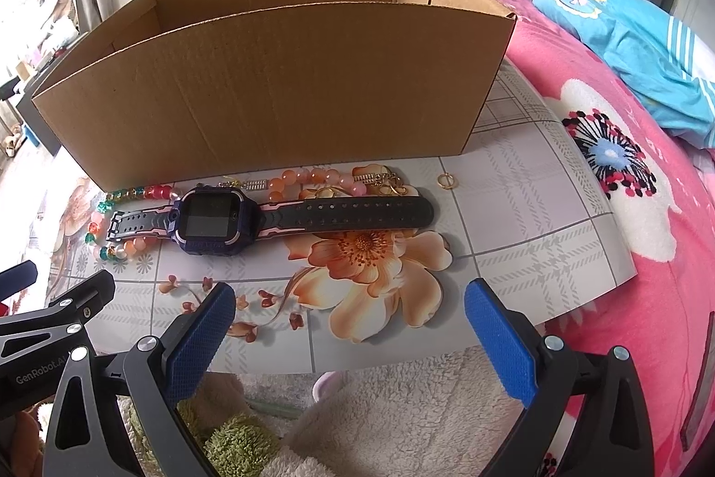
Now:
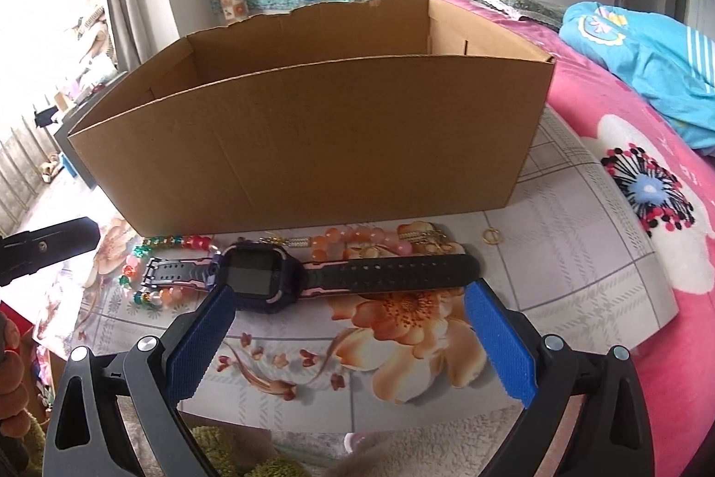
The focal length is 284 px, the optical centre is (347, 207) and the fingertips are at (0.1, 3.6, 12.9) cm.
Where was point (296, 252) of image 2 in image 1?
[254, 195]
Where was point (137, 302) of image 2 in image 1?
[103, 258]
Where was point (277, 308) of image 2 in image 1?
[235, 250]
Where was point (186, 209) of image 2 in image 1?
[147, 157]
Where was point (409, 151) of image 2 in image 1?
[365, 93]
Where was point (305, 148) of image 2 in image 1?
[263, 89]
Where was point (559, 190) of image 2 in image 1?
[516, 142]
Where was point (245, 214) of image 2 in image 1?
[205, 159]
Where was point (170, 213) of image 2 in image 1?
[132, 162]
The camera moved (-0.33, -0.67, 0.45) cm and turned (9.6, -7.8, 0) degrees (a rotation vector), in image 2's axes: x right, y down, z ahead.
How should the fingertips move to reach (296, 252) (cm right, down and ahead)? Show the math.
Same point in image 1: (254, 195)
Lens distortion: too large to triangulate
Estimated depth ≈ 18.0 cm
Right of the camera = (x - centre x) * depth / focal length = (296 - 347) * 18.0 / 284 = -3.2 cm
Down from the camera = (y - centre y) * depth / focal length = (252 - 207) * 18.0 / 284 = 2.9 cm
From the fingertips = (right, down, depth) - fingertips = (-3.2, 2.9, 18.0) - (0.1, 3.6, 12.9) = (-3.3, -0.7, 5.1) cm
Is that point where the fingertips would close? no
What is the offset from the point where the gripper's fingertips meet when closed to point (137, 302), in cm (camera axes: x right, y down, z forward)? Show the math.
Same point in image 1: (103, 258)
Lens distortion: too large to triangulate
Estimated depth ≈ 15.5 cm
Right of the camera ≈ -15.3 cm
Down from the camera ≈ 6.9 cm
From the fingertips = (right, down, depth) - fingertips = (-15.3, 6.9, 15.5) - (0.1, 3.6, 12.9) = (-15.4, 3.3, 2.6) cm
Is that point where the fingertips would close? no
